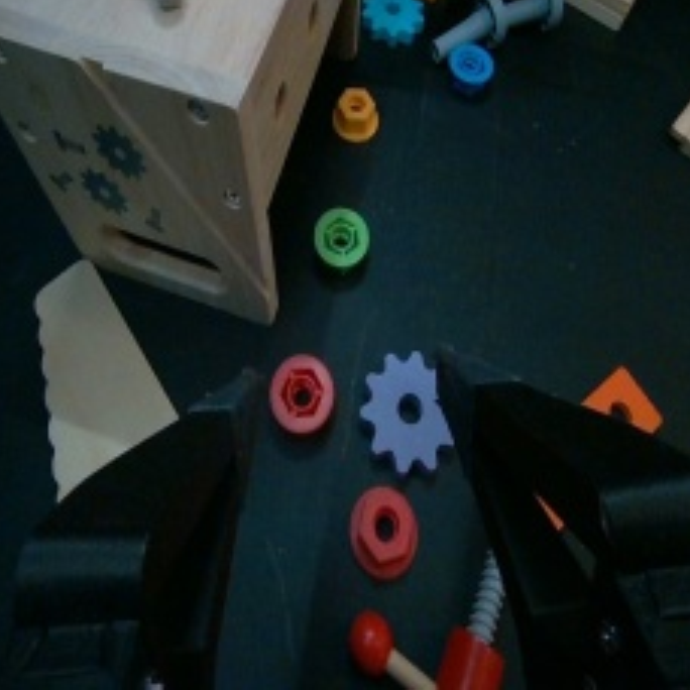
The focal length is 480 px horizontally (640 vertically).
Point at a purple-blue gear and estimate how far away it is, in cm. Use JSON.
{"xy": [410, 413], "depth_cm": 24.7}
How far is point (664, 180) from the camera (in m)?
0.31
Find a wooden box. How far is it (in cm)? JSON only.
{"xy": [164, 68], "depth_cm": 16.8}
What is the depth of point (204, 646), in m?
0.10
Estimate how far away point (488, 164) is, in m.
0.31
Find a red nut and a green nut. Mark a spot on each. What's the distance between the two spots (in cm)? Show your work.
Red nut: at (385, 534), depth ≈ 22.4 cm
Green nut: at (340, 234), depth ≈ 28.0 cm
Offset across the image ≈ 11.5 cm
Depth offset = 28.0 - 22.4 = 5.6 cm
Straight-line distance = √(offset across the image² + depth offset²) = √(11.5² + 5.6²) = 12.8 cm
